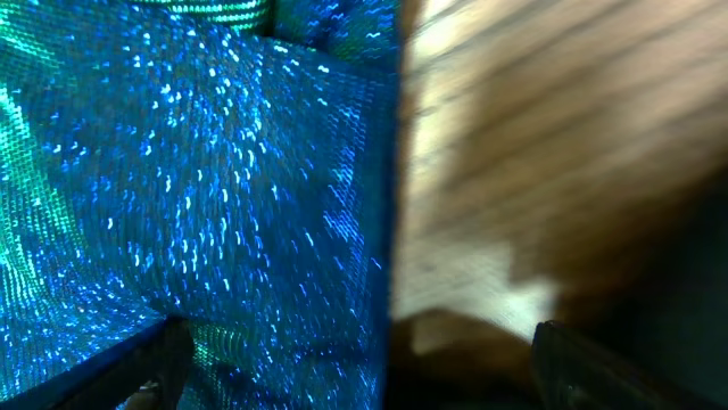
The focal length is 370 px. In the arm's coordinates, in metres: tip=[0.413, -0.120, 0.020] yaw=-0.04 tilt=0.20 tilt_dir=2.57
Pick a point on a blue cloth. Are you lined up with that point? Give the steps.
Blue cloth: at (198, 134)
Going straight down, the gripper lands at: (376, 279)
Error right in the picture ≈ -0.058 m
Error up in the picture ≈ 0.046 m
Picture right, in the arm's axes = (cos(yaw), sin(yaw)) = (cos(-0.04), sin(-0.04)) = (0.999, -0.040)
Picture up, in the arm's axes = (-sin(yaw), cos(yaw)) = (0.040, 0.999)
Move = error right × picture right + error up × picture up = -0.058 × (0.999, -0.040) + 0.046 × (0.040, 0.999) = (-0.056, 0.048) m
New position = tip + move = (0.413, -0.120) + (-0.056, 0.048) = (0.357, -0.072) m
Length of the move = √((-0.056)² + 0.048²) = 0.074 m
Lined up (within 0.02 m)? 0.074 ≥ 0.02, so no
